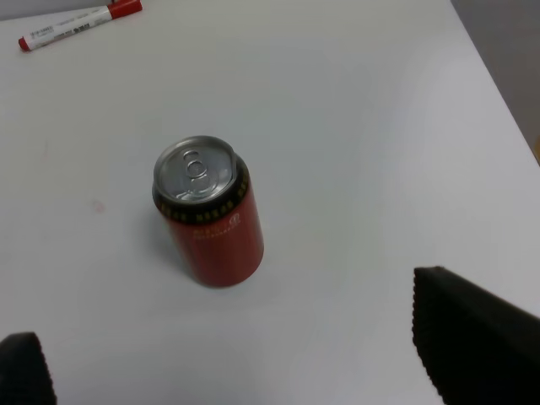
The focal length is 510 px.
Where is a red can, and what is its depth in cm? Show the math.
Position in the image: (201, 190)
Endpoints: (171, 231), (251, 189)
Size in pixels = sqrt((251 - 171)**2 + (231 - 189)**2) = 90 px
Real size ~ 5.2 cm
Distance from the camera = focal length * real size / size in pixels = 510 * 5.2 / 90 = 29.5 cm
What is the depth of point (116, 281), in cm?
36.6
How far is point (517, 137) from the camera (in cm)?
41.8
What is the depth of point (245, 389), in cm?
31.0
